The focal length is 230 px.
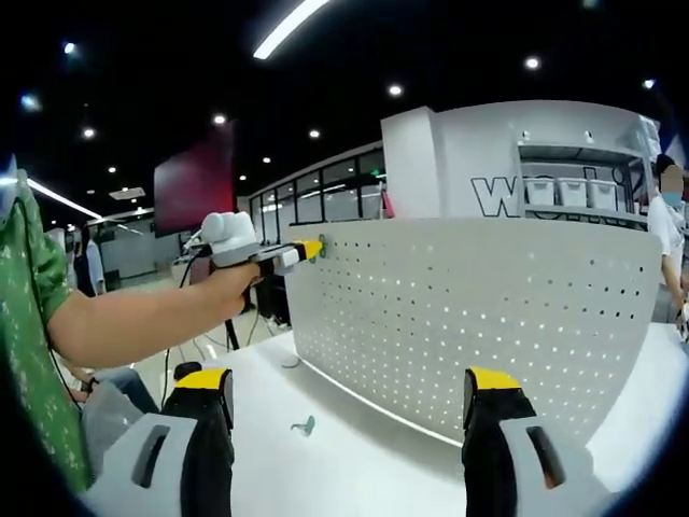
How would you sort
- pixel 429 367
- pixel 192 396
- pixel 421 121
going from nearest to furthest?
pixel 192 396
pixel 429 367
pixel 421 121

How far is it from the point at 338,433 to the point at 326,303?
265mm

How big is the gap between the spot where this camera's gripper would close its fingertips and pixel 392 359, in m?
0.26

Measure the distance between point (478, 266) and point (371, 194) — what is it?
12.680 feet

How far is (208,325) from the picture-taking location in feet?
0.84

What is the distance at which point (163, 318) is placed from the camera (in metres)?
0.21

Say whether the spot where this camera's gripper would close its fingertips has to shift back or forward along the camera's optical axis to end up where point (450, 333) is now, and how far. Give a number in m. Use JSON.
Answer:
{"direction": "forward", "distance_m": 0.142}

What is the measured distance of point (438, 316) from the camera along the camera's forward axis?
28.0cm

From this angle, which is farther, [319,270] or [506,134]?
[506,134]

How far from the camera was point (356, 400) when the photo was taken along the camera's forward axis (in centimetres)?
43.4

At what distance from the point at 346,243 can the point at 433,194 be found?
7.699 ft

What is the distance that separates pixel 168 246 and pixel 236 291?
6.07 meters

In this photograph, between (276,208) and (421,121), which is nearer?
(421,121)

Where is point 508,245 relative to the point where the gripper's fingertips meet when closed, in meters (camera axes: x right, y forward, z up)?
(0.161, 0.073, 0.079)

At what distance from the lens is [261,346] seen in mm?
688

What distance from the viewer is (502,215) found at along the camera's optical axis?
6.772ft

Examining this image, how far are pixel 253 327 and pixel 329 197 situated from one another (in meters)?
3.09

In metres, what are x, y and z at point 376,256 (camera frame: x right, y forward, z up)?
(0.042, 0.342, 0.015)

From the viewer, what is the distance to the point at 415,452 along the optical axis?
0.906 feet

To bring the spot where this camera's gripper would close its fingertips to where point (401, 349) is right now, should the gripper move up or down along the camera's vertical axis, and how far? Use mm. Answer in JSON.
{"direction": "down", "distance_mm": 76}

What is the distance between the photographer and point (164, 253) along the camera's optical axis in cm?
435.0

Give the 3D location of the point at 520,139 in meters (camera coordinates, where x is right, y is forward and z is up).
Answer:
(1.486, 1.306, 1.098)

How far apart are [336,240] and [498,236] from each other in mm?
267

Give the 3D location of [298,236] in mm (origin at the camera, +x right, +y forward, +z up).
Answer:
(-109, 487, 66)

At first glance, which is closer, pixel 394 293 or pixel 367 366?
pixel 394 293

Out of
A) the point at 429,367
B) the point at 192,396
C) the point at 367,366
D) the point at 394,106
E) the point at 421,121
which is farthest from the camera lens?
the point at 394,106

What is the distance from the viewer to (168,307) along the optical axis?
0.705 ft
